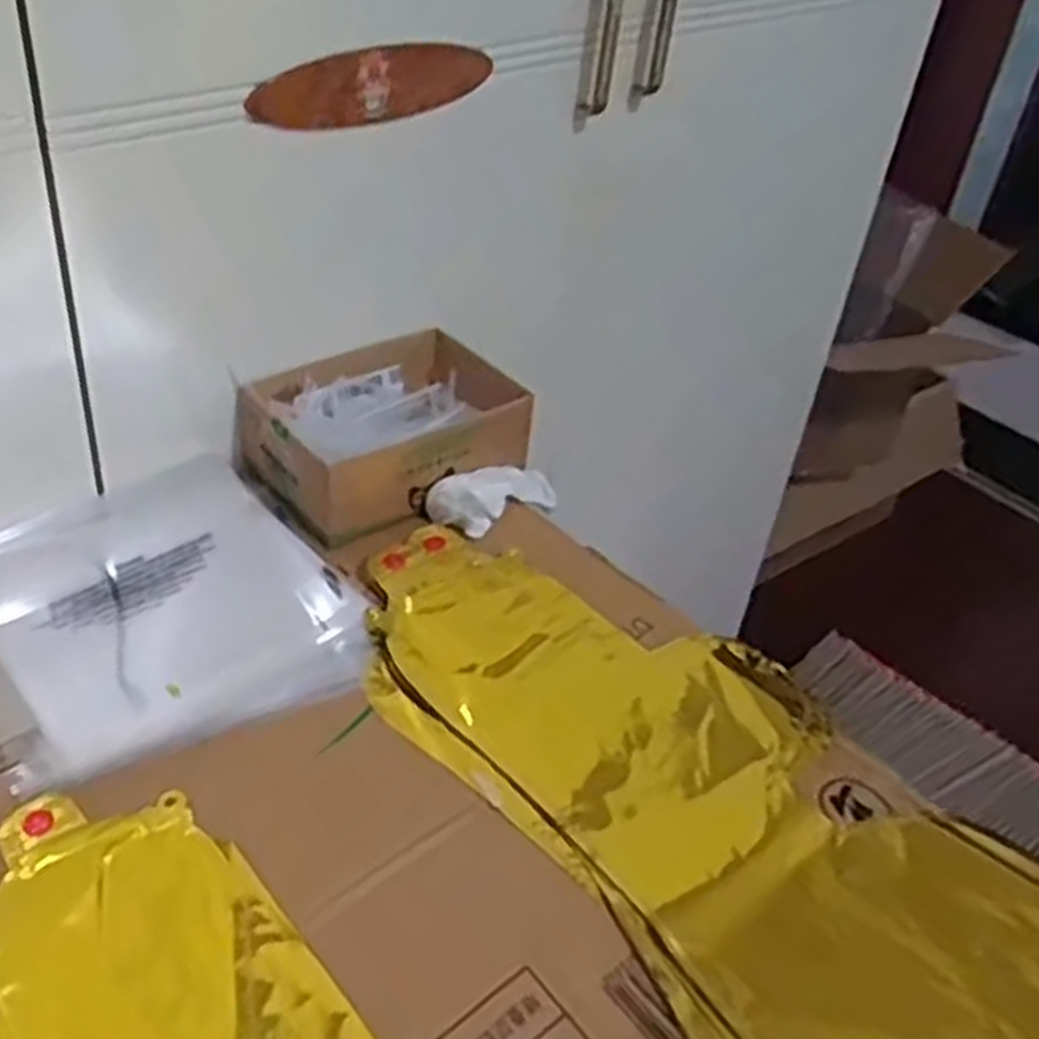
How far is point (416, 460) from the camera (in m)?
0.753
